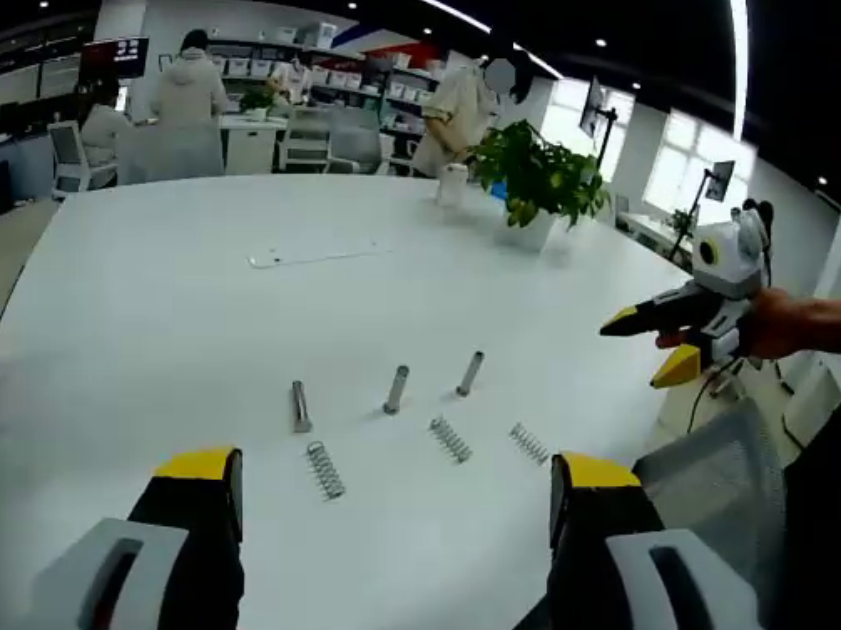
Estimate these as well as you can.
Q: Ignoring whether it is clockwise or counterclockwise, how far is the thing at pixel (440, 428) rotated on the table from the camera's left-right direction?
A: ~52 deg.
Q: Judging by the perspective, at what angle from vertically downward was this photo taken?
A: ~59 deg.
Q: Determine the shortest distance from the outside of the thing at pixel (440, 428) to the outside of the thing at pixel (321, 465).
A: ~111 millimeters.
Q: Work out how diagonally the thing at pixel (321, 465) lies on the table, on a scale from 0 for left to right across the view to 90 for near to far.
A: ~57 deg.
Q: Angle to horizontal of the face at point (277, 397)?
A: ~0 deg.
